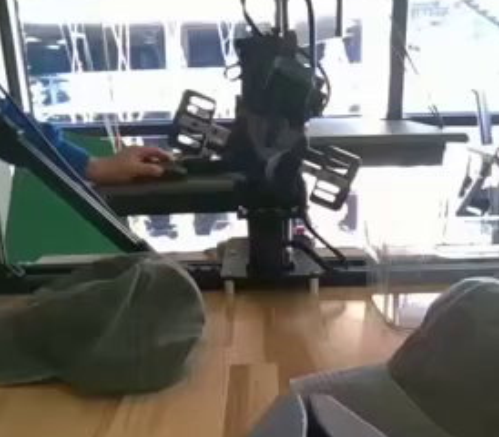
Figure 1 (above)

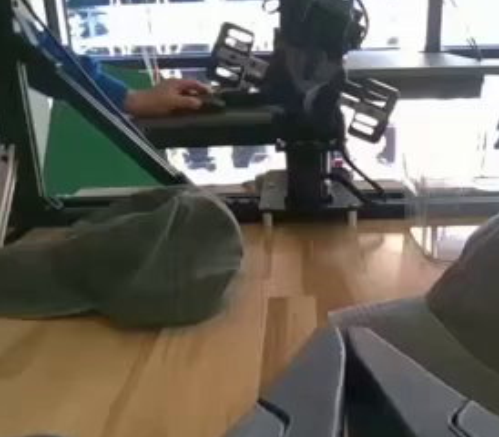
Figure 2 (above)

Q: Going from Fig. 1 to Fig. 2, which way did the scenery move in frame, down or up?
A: up
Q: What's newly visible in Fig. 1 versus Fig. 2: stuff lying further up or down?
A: up
